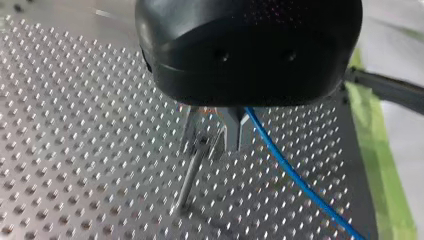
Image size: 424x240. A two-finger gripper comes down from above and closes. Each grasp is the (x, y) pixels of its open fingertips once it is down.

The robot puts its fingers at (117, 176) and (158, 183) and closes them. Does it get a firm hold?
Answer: No

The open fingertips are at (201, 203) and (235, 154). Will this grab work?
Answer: No

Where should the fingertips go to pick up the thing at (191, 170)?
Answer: [[176, 160], [213, 169]]

